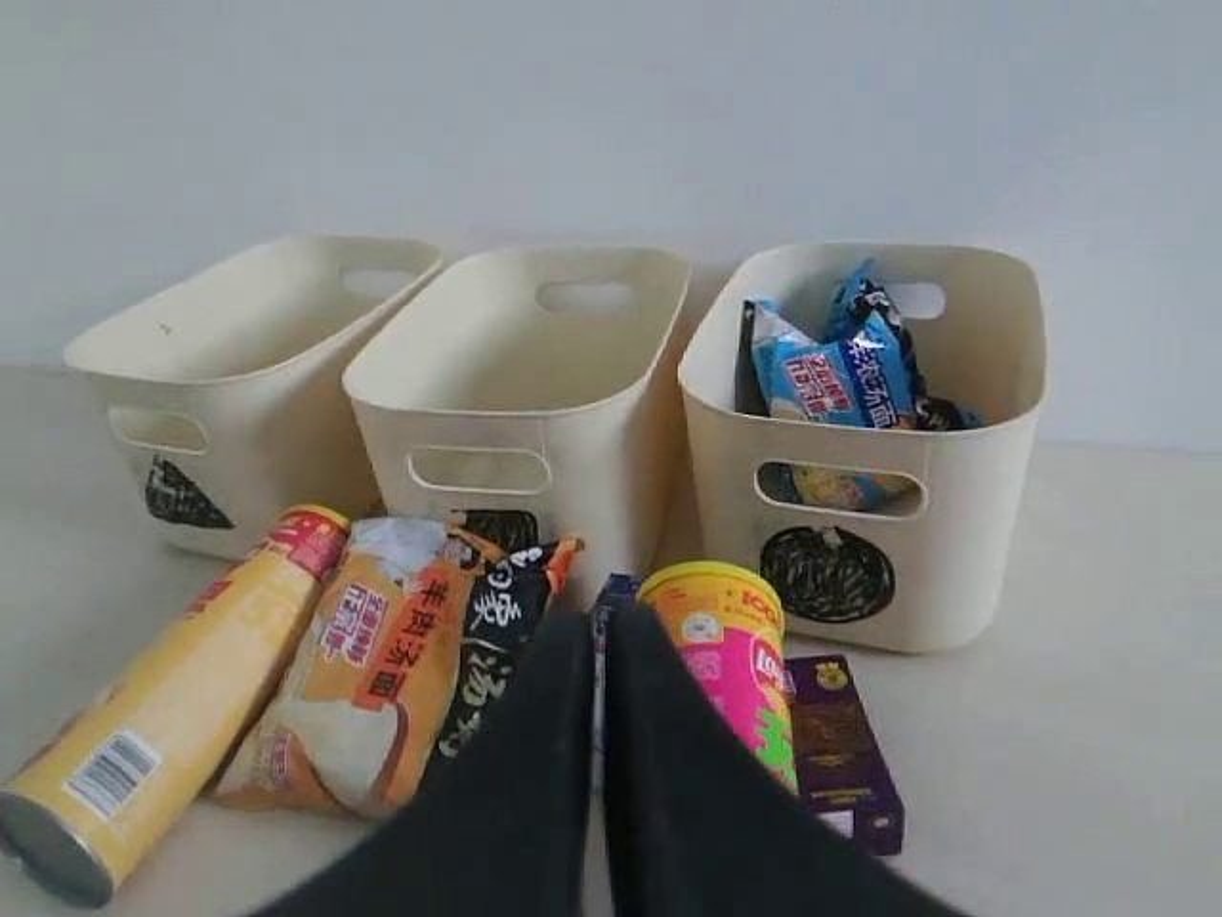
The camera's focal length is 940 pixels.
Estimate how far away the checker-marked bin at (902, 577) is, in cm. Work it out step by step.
True size ≈ 15.9 cm
Edge pixels: (691, 439), (1028, 453)
Size in the image = √((1028 - 691)² + (453 - 439)²) = 337 px
Depth = focal length · true size / size in the image = 940 · 15.9 / 337 = 44.4 cm
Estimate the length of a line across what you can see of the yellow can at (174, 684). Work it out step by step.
True size ≈ 6.1 cm
Edge pixels: (141, 656), (237, 738)
Size in the image = √((237 - 141)² + (738 - 656)²) = 126 px
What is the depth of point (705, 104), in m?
0.613
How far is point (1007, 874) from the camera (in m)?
0.390
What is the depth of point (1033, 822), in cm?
40.9
